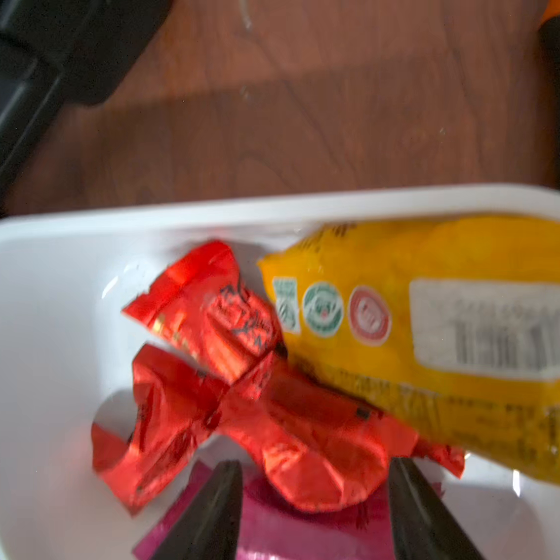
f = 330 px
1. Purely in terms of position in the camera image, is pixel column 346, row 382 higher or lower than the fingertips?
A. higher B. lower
A. higher
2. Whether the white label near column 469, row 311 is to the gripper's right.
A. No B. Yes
B. Yes
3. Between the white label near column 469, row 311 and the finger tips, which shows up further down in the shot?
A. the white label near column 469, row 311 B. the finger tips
B. the finger tips
